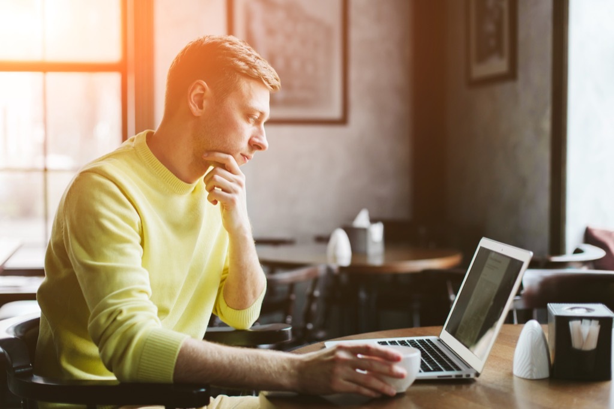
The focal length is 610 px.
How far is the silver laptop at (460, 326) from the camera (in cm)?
110.9
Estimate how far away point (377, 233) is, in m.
3.596
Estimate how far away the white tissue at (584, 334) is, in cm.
106.0
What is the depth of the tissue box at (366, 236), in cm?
354.1
